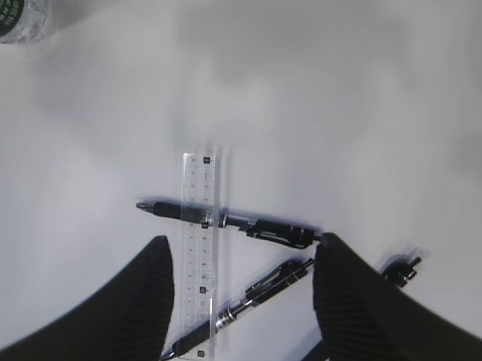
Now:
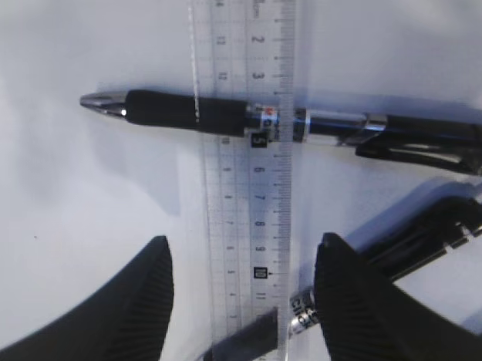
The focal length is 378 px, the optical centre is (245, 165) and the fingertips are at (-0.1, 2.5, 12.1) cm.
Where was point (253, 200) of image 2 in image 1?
[201, 252]
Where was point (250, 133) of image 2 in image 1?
[201, 222]
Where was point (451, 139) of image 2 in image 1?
[282, 230]
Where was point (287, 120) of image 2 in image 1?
[215, 217]
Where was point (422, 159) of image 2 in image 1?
[273, 239]
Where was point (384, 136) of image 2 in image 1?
[255, 227]
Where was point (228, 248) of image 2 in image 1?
[188, 276]
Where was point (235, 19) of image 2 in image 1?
[198, 178]
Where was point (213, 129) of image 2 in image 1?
[186, 220]
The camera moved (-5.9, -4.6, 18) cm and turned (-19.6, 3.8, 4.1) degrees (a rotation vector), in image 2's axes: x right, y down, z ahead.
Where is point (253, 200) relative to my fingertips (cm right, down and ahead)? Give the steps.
In image 1: (201, 252)
Lens distortion: small
Without the rotation = (201, 252) rotated by (19.6, -3.8, -4.1) degrees = (178, 125)
Disparity in x = 178 - 253 = -75 px
Pixels from centre = 178 - 245 = -67 px
Depth = (focal length × move right - pixels from centre × move ahead) / disparity = (378 × (-5.9) - (-67) × 18) / (-75) = (-2230.2 - (-1206)) / (-75) = -1024.2 / (-75) = 13.7 cm
Right of the camera = (x - centre x) × depth / focal length = (253 - 245) × 13.7 / 378 = 0.3 cm
Down from the camera = (y - centre y) × depth / focal length = (200 - 165) × 13.7 / 378 = 1.3 cm
Offset = (right, down, depth) - fingertips = (0.3, 1.3, 13.7) - (-0.1, 2.5, 12.1) = (0.4, -1.2, 1.6) cm
Between the fingers? no
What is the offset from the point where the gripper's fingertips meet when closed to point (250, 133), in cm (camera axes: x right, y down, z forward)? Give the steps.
In image 1: (201, 222)
Lens distortion: small
Without the rotation = (201, 222) rotated by (19.6, -3.8, -4.1) degrees = (174, 95)
Disparity in x = 174 - 250 = -76 px
Pixels from centre = 174 - 245 = -71 px
Depth = (focal length × move right - pixels from centre × move ahead) / disparity = (378 × (-5.9) - (-71) × 18) / (-76) = (-2230.2 - (-1278)) / (-76) = -952.2 / (-76) = 12.5 cm
Right of the camera = (x - centre x) × depth / focal length = (250 - 245) × 12.5 / 378 = 0.2 cm
Down from the camera = (y - centre y) × depth / focal length = (133 - 165) × 12.5 / 378 = -1.1 cm
Offset = (right, down, depth) - fingertips = (0.2, -1.1, 12.5) - (-0.1, 2.5, 12.1) = (0.3, -3.6, 0.4) cm
Between the fingers? no
